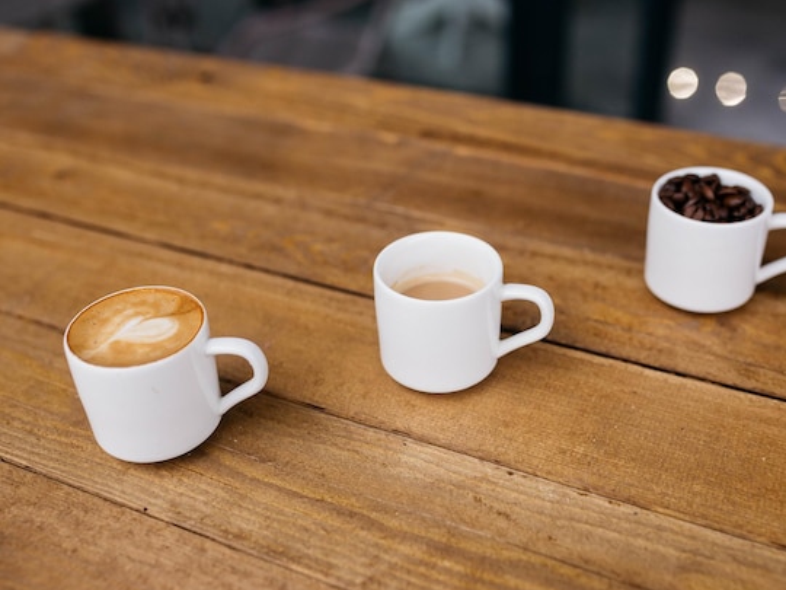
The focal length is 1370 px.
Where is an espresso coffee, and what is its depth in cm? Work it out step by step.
Pixel: (136, 327)
Edge pixels: (67, 343), (203, 312)
Apparent size = sqrt((203 - 67)^2 + (343 - 312)^2) = 139 px
True size ≈ 6.4 cm
Distance from the camera = focal length * true size / apparent size = 1370 * 6.4 / 139 = 63.1 cm
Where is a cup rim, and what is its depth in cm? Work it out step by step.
Pixel: (143, 364)
Edge pixels: (63, 344), (207, 312)
Apparent size = sqrt((207 - 63)^2 + (344 - 312)^2) = 148 px
True size ≈ 6.7 cm
Distance from the camera = focal length * true size / apparent size = 1370 * 6.7 / 148 = 62.0 cm
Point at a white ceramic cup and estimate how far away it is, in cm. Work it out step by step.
Pixel: (162, 394)
Edge pixels: (86, 414), (268, 367)
Apparent size = sqrt((268 - 86)^2 + (414 - 367)^2) = 188 px
True size ≈ 8.5 cm
Distance from the camera = focal length * true size / apparent size = 1370 * 8.5 / 188 = 61.9 cm
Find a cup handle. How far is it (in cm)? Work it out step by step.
Pixel: (251, 359)
Edge pixels: (235, 337), (245, 399)
Apparent size = sqrt((245 - 235)^2 + (399 - 337)^2) = 63 px
True size ≈ 3.0 cm
Distance from the camera = focal length * true size / apparent size = 1370 * 3.0 / 63 = 65.2 cm
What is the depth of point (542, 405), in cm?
67.4
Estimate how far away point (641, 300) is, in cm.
75.0
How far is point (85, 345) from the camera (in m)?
0.622
